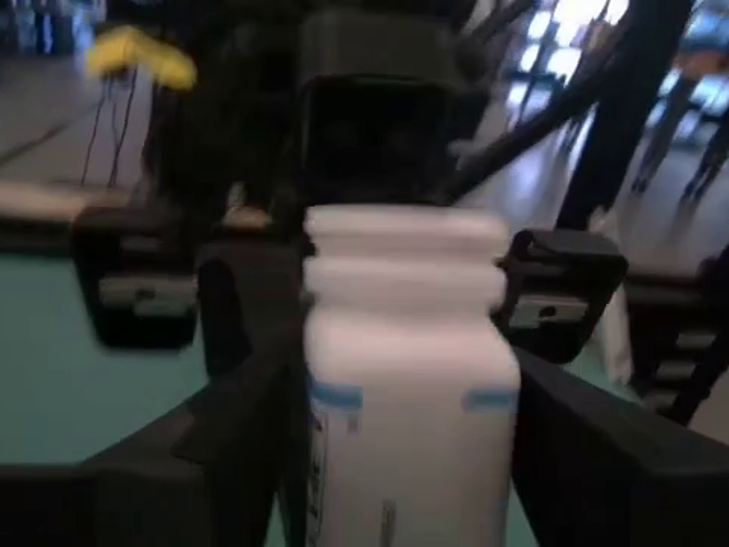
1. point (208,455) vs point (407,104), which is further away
point (407,104)
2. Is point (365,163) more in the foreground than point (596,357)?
yes
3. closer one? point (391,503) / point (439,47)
point (391,503)
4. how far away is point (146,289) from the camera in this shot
15.7 cm
